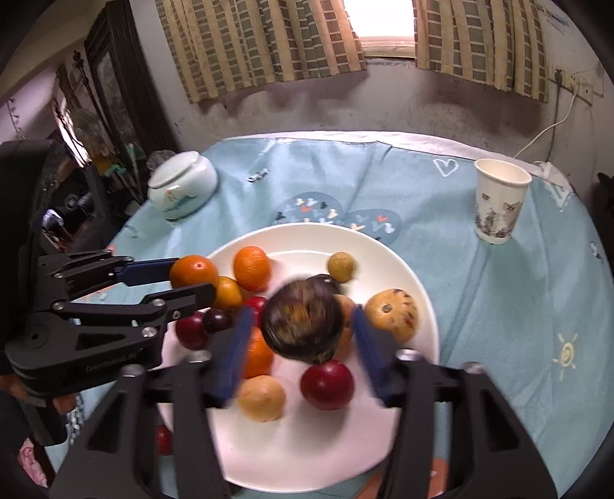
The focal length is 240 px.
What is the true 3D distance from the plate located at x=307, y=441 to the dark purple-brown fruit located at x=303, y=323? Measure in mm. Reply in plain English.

Around 116 millimetres, point to point.

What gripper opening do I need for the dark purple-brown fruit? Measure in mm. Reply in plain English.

42 millimetres, roughly.

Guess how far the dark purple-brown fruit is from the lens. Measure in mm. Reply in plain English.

About 101 millimetres from the camera.

